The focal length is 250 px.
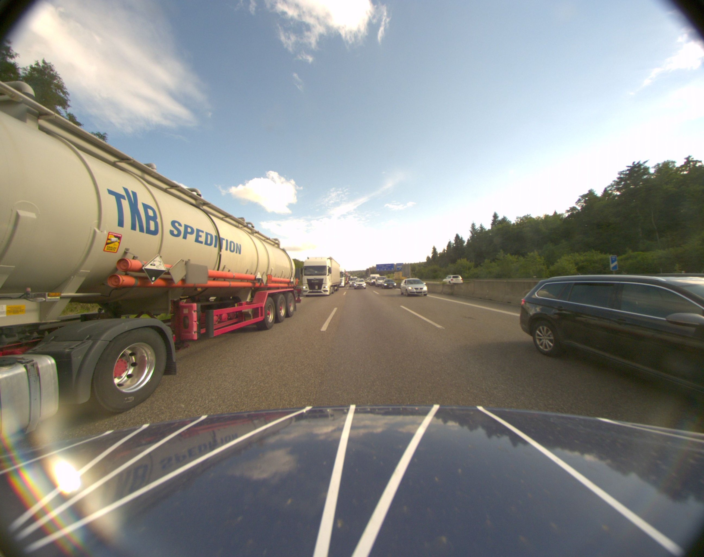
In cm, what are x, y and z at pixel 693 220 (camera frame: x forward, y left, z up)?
(5067, -6968, 1240)

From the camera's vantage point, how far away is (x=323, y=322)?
9.85m

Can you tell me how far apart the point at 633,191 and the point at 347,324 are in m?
80.0

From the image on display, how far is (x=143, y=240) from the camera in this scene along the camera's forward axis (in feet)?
11.6

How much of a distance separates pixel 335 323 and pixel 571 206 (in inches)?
3810

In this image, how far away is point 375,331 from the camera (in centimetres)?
775

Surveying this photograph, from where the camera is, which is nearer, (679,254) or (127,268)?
(127,268)

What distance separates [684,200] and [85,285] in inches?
3543

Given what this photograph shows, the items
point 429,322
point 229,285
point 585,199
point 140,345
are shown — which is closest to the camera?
point 140,345

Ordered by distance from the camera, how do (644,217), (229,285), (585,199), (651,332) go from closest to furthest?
1. (651,332)
2. (229,285)
3. (644,217)
4. (585,199)

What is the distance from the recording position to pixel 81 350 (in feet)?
8.87

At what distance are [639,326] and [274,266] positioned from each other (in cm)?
890

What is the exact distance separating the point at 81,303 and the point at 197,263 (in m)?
1.79

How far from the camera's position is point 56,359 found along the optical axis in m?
2.61

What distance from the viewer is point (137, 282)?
3.20 meters

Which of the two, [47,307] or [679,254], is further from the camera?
[679,254]

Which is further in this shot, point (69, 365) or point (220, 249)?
point (220, 249)

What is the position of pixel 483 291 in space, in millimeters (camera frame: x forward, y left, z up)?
(15904, -8339, -665)

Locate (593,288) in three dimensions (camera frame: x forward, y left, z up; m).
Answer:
(3.82, -3.71, -0.11)

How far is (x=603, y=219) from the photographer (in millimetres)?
69035

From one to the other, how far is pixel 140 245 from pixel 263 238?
5.74 m

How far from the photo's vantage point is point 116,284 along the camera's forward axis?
3.00 metres

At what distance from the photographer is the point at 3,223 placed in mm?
2151
